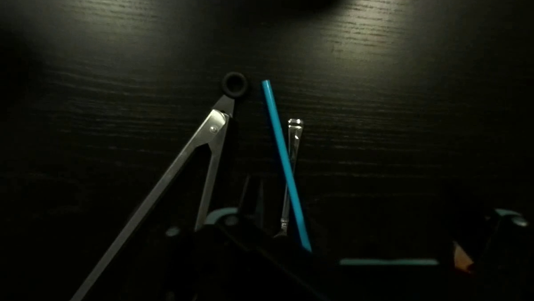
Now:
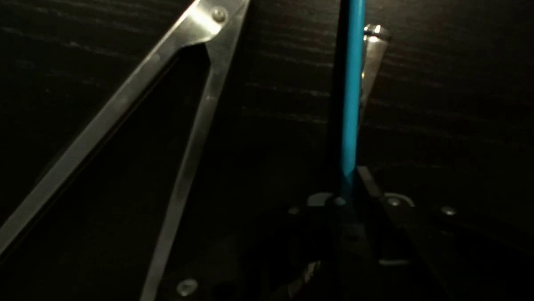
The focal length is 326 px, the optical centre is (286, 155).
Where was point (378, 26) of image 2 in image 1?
[297, 119]
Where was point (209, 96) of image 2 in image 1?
[211, 170]
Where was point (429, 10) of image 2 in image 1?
[327, 109]
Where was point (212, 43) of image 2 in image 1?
[211, 142]
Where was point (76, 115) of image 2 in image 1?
[143, 186]
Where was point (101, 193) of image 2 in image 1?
[156, 229]
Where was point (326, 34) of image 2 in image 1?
[272, 128]
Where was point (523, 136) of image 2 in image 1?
[404, 169]
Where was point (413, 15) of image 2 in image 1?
[319, 112]
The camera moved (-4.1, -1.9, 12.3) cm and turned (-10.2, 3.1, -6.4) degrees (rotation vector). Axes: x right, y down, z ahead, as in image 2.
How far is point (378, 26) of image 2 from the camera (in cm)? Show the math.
Match in image 1: (297, 119)
Lens distortion: small
Without the rotation = (297, 119) rotated by (10.2, -3.1, 6.4) degrees = (287, 59)
Shift in x = 287 - 378 = -91 px
Pixels from centre = 287 - 286 = 1 px
Depth = (focal length * move right - pixels from centre * move ahead) / shift = (326 * (-4.1) - 1 * 12.3) / (-91) = (-1336.6 - 12.3) / (-91) = -1348.9 / (-91) = 14.8 cm
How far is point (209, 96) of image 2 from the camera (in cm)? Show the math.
Match in image 1: (211, 170)
Lens distortion: small
Without the rotation = (211, 170) rotated by (10.2, -3.1, 6.4) degrees = (193, 102)
Shift in x = 193 - 209 = -16 px
Pixels from centre = 193 - 286 = -93 px
Depth = (focal length * move right - pixels from centre * move ahead) / shift = (326 * (-4.1) - (-93) * 12.3) / (-16) = (-1336.6 - (-1143.9)) / (-16) = -192.7 / (-16) = 12.0 cm
